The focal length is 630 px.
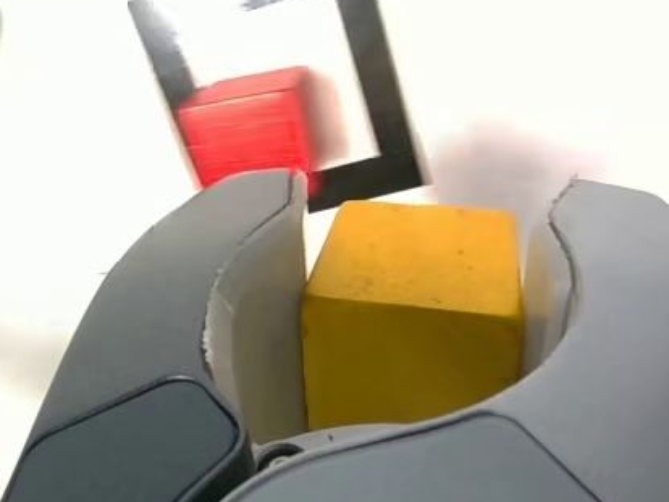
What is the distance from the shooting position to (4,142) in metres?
0.27

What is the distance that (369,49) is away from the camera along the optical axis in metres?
0.24

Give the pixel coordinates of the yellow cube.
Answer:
(411, 310)

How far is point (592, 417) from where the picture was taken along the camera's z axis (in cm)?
6.3

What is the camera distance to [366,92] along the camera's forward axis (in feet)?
0.83

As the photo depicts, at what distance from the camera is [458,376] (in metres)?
0.12

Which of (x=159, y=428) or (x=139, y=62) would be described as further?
(x=139, y=62)

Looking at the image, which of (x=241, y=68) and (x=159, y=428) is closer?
(x=159, y=428)

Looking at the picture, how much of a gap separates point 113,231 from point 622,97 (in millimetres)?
225

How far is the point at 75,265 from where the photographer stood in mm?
301

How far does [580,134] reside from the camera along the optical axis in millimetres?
255

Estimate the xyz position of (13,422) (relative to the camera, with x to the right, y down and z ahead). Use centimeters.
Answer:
(-18.5, 9.9, 35.5)

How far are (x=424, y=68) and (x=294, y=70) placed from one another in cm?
5.1

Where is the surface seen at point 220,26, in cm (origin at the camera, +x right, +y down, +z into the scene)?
(-4.5, -8.8, 24.3)

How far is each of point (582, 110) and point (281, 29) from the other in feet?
0.40

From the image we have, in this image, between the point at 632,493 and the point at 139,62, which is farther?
the point at 139,62

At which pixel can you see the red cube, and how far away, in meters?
(248, 128), 0.219 meters

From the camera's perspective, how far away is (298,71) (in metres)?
0.24

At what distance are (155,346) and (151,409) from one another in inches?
0.39
